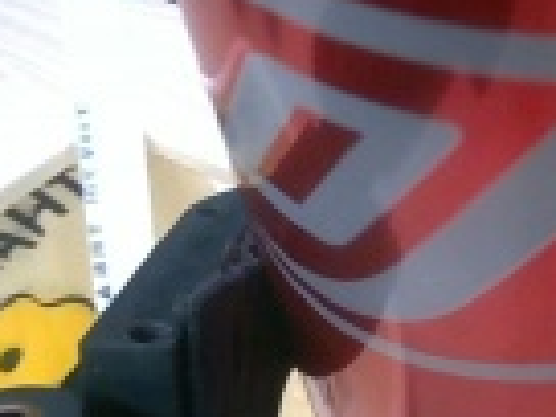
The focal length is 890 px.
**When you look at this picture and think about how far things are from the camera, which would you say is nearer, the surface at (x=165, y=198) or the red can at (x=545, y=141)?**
the red can at (x=545, y=141)

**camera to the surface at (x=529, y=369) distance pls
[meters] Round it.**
0.07 m

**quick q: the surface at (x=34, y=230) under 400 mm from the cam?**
yep

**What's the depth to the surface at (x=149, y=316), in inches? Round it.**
3 in

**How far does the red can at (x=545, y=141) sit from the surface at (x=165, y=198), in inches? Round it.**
9 in

